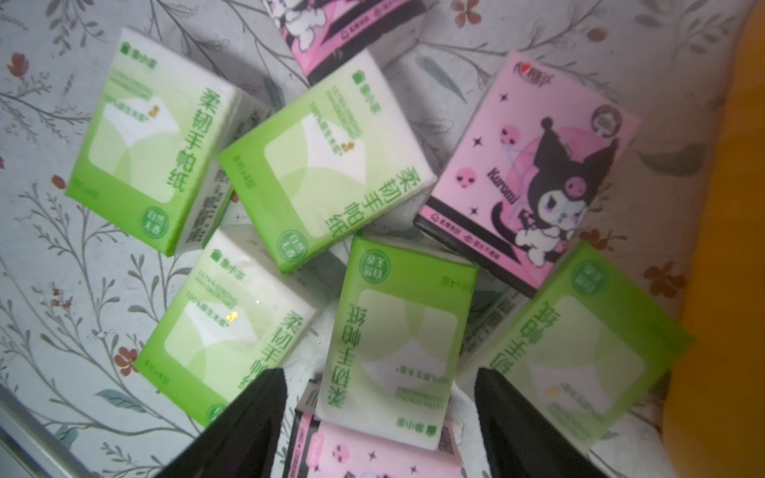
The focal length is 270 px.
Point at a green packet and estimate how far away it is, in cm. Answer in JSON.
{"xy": [397, 330], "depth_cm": 10.6}
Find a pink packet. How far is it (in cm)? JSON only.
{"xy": [364, 459], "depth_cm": 11.1}
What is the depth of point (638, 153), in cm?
12.0
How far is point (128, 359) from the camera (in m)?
0.147
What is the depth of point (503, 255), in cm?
10.1
